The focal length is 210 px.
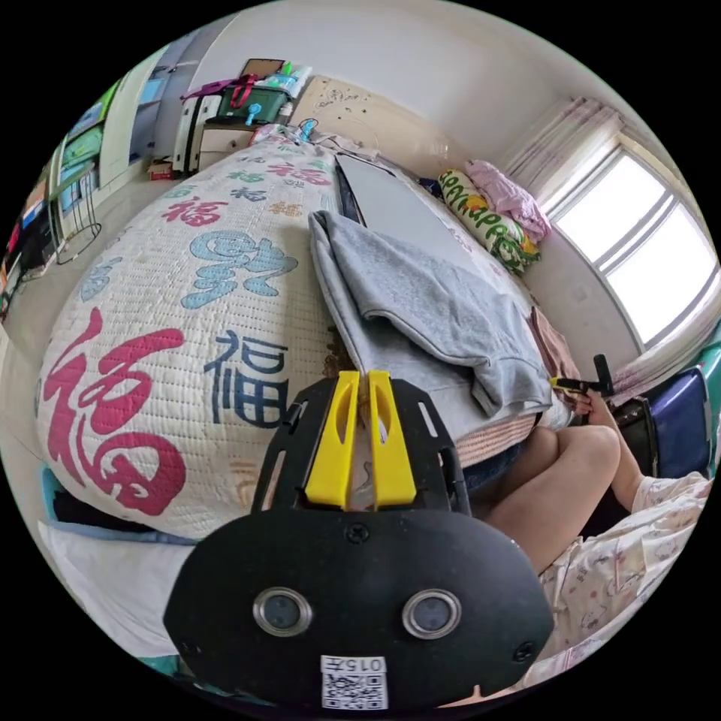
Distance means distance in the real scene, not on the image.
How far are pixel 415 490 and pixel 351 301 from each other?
267mm

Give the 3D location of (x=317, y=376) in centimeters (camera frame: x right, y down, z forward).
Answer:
(-5.5, 1.0, 25.0)

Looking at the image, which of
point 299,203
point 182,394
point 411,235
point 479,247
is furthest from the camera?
point 479,247

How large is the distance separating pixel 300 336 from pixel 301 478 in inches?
8.77

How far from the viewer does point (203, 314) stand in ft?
0.68

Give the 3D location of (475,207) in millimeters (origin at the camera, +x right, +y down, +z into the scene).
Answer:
(942, -1352, 1324)

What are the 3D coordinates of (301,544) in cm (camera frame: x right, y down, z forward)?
(-1.6, 4.6, 4.3)

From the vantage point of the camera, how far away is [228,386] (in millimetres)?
192

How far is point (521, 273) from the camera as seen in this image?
5.230ft

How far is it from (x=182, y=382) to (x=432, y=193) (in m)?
2.50

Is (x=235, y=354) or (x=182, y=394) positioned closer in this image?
(x=182, y=394)

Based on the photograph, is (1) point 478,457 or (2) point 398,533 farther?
(1) point 478,457

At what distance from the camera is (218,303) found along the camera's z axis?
0.22 m

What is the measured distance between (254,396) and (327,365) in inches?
3.82

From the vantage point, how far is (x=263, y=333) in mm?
239

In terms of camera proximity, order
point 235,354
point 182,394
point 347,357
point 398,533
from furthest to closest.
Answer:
point 347,357, point 235,354, point 182,394, point 398,533

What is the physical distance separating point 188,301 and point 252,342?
107 mm

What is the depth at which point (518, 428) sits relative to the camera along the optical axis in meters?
0.40

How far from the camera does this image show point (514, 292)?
1.10 m

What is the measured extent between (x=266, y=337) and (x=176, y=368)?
110 millimetres

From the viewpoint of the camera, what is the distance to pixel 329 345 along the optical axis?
27.7 cm

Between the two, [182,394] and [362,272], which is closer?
[182,394]

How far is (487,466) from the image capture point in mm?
329
